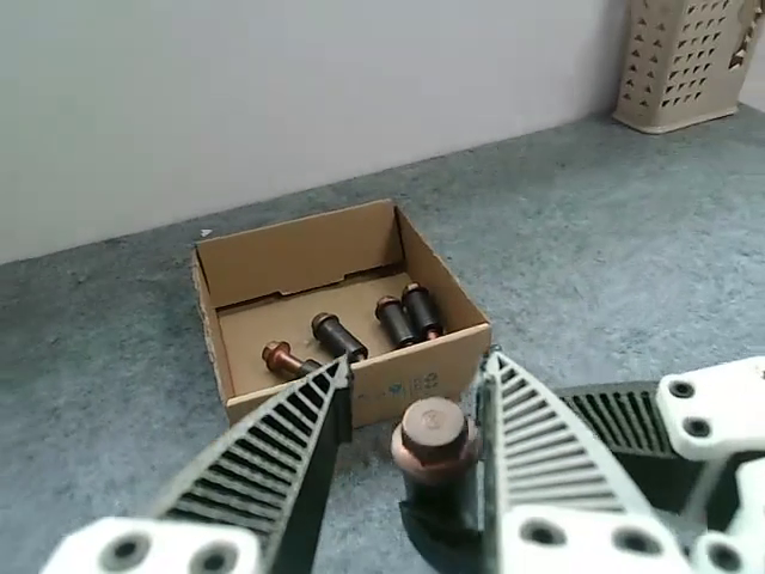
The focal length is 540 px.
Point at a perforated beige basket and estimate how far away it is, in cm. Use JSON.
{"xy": [687, 61], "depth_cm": 58.9}
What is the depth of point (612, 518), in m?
0.078
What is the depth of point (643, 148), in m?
0.589
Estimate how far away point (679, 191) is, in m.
0.515
